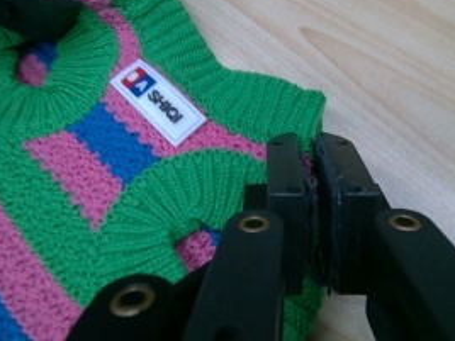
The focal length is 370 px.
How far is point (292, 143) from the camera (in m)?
0.094
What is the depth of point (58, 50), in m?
0.138
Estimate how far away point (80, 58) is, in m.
0.136
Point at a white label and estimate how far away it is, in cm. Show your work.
Position in the image: (150, 92)
Edge pixels: (144, 114), (173, 85)
Size in the image = sqrt((173 - 144)^2 + (114 - 85)^2) = 41 px
Real size ≈ 1.3 cm
Distance = focal length * real size / size in the image = 370 * 1.3 / 41 = 11.7 cm
